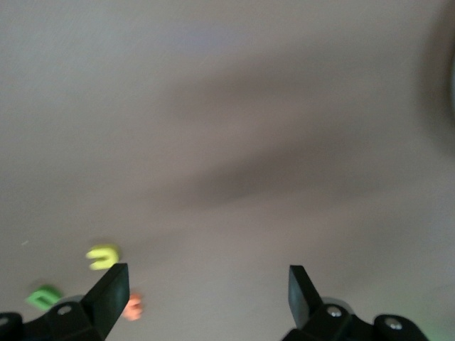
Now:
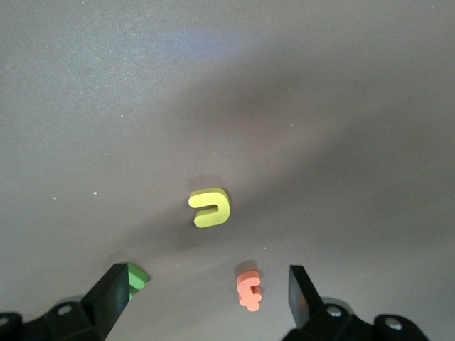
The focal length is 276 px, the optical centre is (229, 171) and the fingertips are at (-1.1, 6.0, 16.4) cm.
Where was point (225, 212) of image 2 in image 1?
[111, 261]
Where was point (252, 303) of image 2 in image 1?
[131, 315]
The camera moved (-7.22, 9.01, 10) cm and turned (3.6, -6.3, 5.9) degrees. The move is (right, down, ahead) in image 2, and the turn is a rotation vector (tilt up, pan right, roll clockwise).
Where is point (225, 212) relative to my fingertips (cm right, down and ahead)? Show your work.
Match in image 1: (111, 261)
Lens distortion: small
Corrected for the turn = (111, 261) rotated by (-3.6, 6.3, -5.9) degrees = (154, 287)
Shift in y = 287 − 212 = 75 px
Pixels from centre = 287 − 171 = 116 px
Depth = (focal length × move down − pixels from centre × move ahead) / shift = (276 × 9.01 − 116 × 10) / 75 = (2486.76 − 1160) / 75 = 1326.76 / 75 = 17.7 cm
Right of the camera = (x − centre x) × depth / focal length = (225 − 229) × 17.7 / 276 = -0.3 cm
Down from the camera = (y − centre y) × depth / focal length = (212 − 171) × 17.7 / 276 = 2.6 cm
Offset = (right, down, depth) − fingertips = (-0.3, 2.6, 17.7) − (-1.1, 6.0, 16.4) = (0.8, -3.4, 1.3) cm
Would closing now pinch that exact spot? no
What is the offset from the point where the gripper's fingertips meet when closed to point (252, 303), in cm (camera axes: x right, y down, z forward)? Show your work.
Match in image 1: (131, 315)
Lens distortion: small
Corrected for the turn = (131, 315) rotated by (-3.6, 6.3, -5.9) degrees = (177, 341)
Shift in x = 177 − 252 = -75 px
Pixels from centre = 177 − 229 = -52 px
Depth = (focal length × move right − pixels from centre × move ahead) / shift = (276 × (-7.22) − (-52) × 10) / (-75) = (-1992.72 − (-520)) / (-75) = -1472.72 / (-75) = 19.6 cm
Right of the camera = (x − centre x) × depth / focal length = (252 − 229) × 19.6 / 276 = 1.6 cm
Down from the camera = (y − centre y) × depth / focal length = (303 − 171) × 19.6 / 276 = 9.4 cm
Offset = (right, down, depth) − fingertips = (1.6, 9.4, 19.6) − (-1.1, 6.0, 16.4) = (2.7, 3.4, 3.2) cm
Would closing now pinch that exact spot? no
